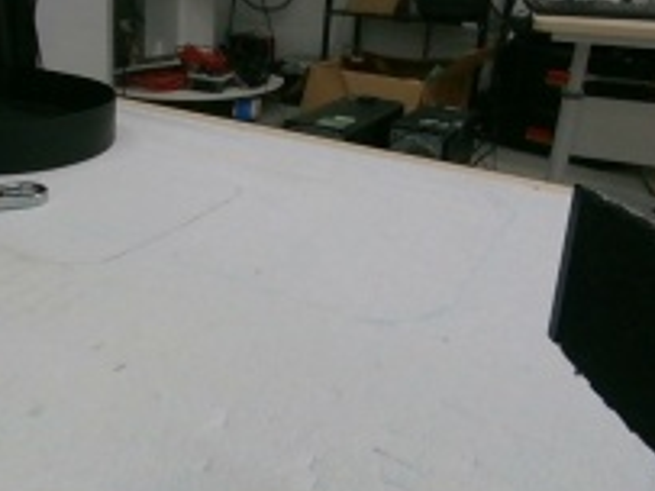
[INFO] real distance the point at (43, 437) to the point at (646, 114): 1829 mm
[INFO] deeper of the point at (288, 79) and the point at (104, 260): the point at (288, 79)
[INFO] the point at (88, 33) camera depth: 1744 mm
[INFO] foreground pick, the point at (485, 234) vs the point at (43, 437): the point at (43, 437)
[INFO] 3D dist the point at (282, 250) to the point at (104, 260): 80 mm
